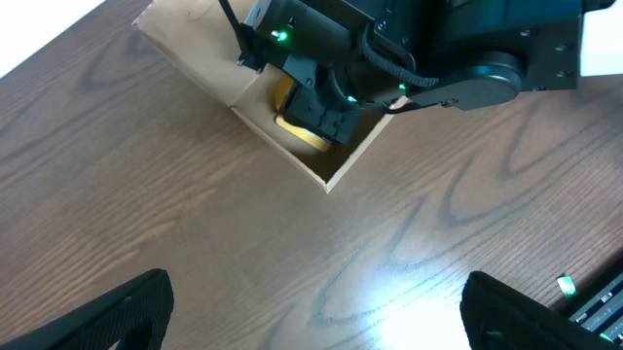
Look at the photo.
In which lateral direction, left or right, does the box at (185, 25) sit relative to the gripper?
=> left
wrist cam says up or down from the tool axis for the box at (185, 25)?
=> up
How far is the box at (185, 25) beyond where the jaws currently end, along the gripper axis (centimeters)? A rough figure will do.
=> 34
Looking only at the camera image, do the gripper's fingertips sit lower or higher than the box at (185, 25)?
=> lower
